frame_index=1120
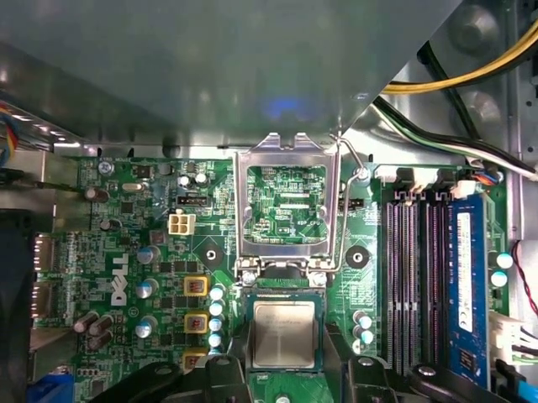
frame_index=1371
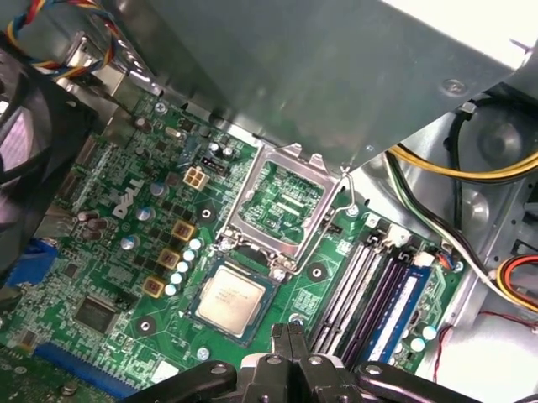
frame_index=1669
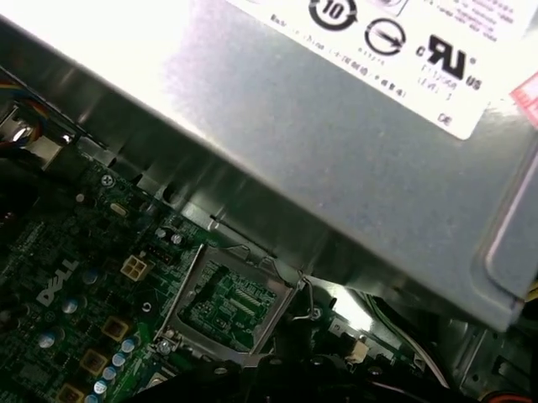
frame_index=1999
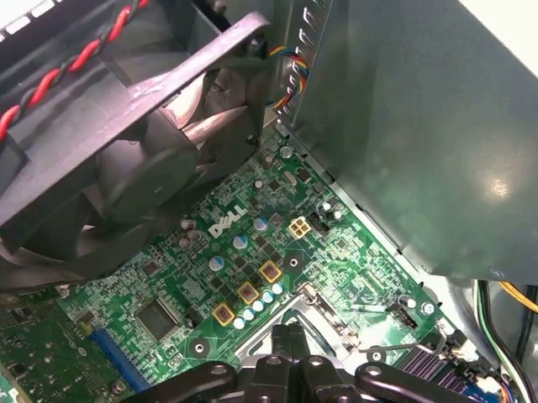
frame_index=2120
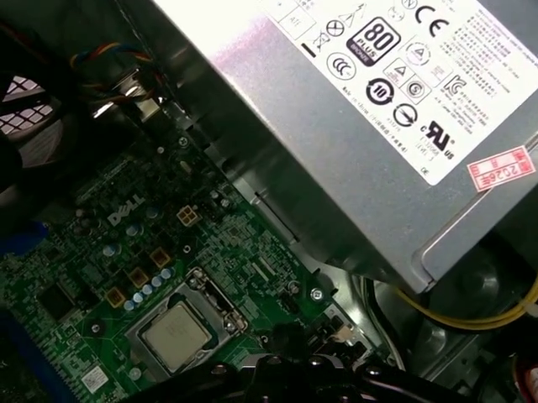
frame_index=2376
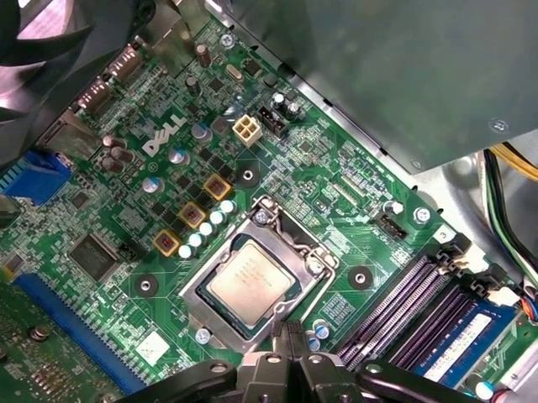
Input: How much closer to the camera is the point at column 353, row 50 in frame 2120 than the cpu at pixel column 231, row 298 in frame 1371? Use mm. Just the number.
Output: 111
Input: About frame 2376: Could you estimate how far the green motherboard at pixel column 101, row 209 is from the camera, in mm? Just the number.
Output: 170
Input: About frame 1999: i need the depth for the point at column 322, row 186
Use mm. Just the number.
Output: 214
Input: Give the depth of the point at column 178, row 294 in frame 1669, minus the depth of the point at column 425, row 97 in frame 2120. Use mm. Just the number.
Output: 95
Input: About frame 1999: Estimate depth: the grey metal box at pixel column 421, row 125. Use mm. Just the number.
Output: 120
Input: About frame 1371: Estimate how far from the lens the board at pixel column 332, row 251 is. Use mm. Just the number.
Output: 202
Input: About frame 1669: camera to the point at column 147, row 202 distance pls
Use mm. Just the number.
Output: 182
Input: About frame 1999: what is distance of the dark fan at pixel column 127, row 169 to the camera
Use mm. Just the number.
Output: 94
